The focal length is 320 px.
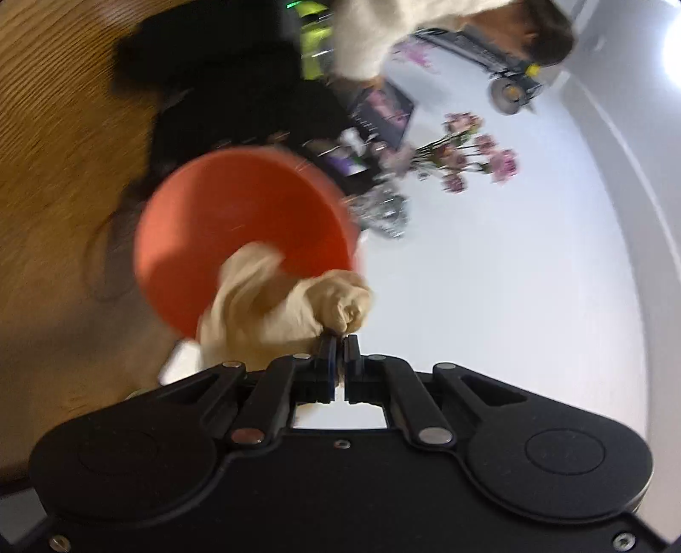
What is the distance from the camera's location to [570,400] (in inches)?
30.30

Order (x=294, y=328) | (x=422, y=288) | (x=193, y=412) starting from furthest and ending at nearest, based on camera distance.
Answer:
(x=422, y=288) → (x=294, y=328) → (x=193, y=412)

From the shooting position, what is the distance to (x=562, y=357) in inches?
33.21

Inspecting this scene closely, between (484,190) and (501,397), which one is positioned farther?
(484,190)

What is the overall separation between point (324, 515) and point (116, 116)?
18.9 cm

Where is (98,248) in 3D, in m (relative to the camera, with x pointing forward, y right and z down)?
(0.150, -0.148, -0.017)

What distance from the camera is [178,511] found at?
0.034m

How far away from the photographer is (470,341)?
0.824 m

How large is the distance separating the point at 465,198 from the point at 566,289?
1.724 ft

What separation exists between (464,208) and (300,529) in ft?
3.832

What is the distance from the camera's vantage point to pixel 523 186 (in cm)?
123.2

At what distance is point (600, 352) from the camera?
0.875m

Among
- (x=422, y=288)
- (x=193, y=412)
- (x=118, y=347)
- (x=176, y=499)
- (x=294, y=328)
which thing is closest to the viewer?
(x=176, y=499)

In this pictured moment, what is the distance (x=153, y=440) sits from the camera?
0.050m

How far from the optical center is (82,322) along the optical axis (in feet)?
0.476

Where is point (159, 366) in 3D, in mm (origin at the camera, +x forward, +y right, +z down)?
(255, -174, 85)

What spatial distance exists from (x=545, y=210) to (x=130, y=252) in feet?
4.814

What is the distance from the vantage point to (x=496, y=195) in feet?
3.793

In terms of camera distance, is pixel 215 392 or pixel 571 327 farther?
pixel 571 327

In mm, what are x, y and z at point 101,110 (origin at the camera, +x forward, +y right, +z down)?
(109, -123, -84)

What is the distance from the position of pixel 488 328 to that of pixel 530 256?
38.7 centimetres

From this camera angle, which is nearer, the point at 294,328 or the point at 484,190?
the point at 294,328
